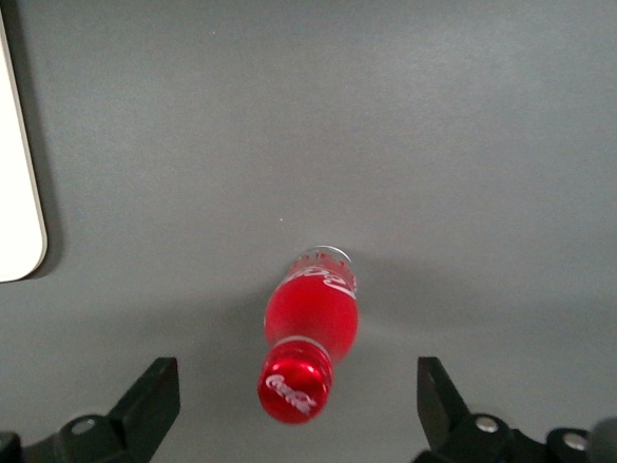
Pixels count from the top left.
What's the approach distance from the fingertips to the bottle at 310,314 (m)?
~0.041 meters

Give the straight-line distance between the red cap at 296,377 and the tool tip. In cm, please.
~1.0 centimeters

